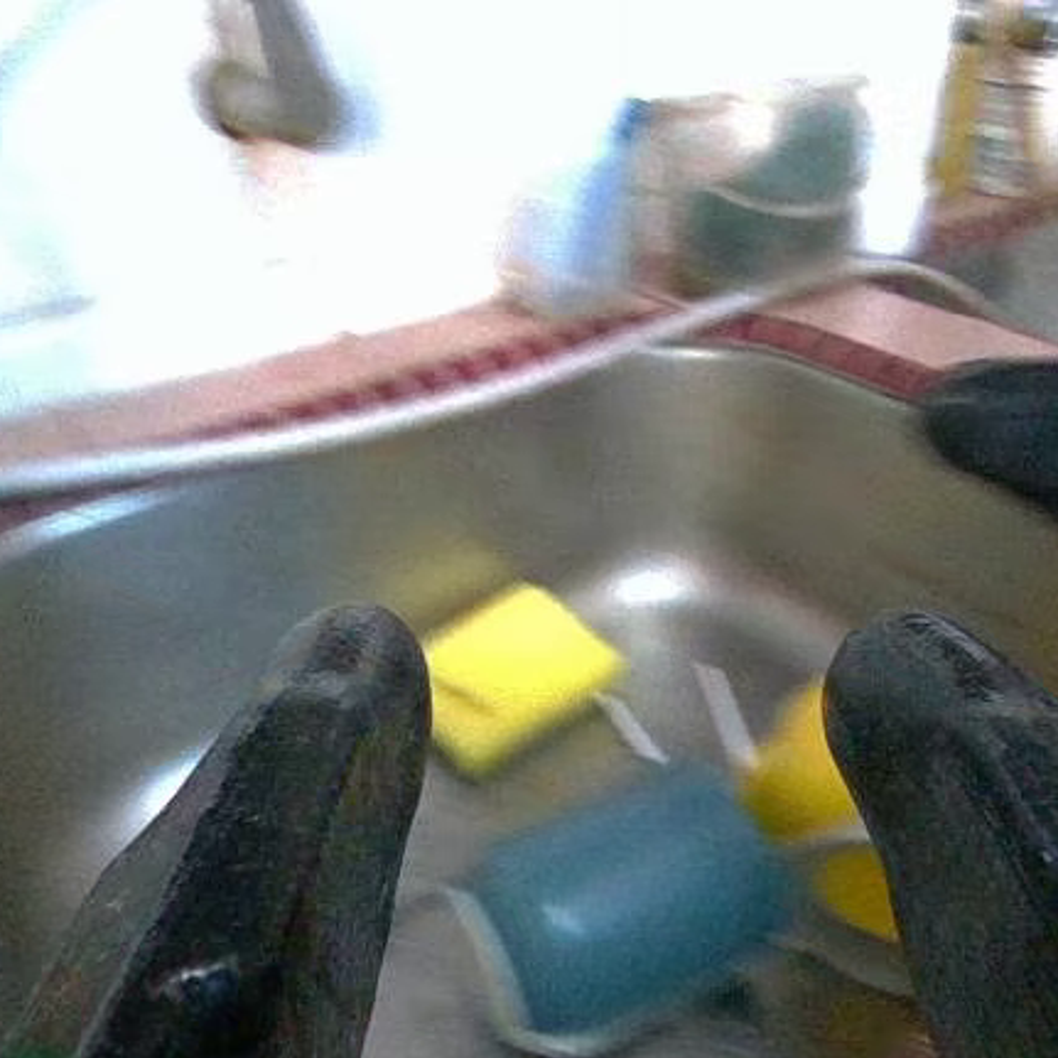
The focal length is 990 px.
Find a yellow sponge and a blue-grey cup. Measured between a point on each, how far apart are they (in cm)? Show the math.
Yellow sponge: at (511, 668), depth ≈ 46.2 cm
Blue-grey cup: at (627, 907), depth ≈ 30.7 cm
Difference in the image plane ≈ 7.5 cm
Depth difference = 46.2 - 30.7 = 15.5 cm
Straight-line distance = sqrt(difference in the image plane^2 + depth difference^2) = sqrt(7.5^2 + 15.5^2) = 17.2 cm
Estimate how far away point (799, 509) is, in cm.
47.9
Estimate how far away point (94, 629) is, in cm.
36.6
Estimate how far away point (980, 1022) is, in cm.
7.2
